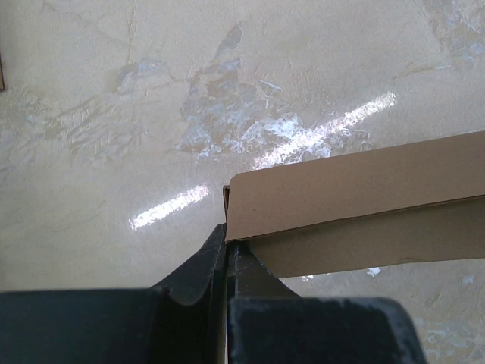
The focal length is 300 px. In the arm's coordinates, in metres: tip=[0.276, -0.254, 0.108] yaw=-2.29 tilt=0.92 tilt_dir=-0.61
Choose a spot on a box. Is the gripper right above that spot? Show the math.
Box: pixel (403, 204)
Going straight down, the gripper lands at: (251, 222)
Error right in the image ≈ 0.071 m
Error up in the image ≈ 0.014 m
Image right, in the arm's axes = (cos(yaw), sin(yaw)) = (cos(-2.29), sin(-2.29)) = (-0.659, -0.752)
Image up, in the arm's axes = (-sin(yaw), cos(yaw)) = (0.752, -0.659)
Move = error right × image right + error up × image up = 0.071 × (-0.659, -0.752) + 0.014 × (0.752, -0.659) = (-0.036, -0.063) m
Goal = tip + move = (0.276, -0.254) + (-0.036, -0.063) = (0.240, -0.317) m
Length of the move = √((-0.036)² + (-0.063)²) = 0.073 m
Lined up (within 0.02 m)? 0.073 ≥ 0.02, so no
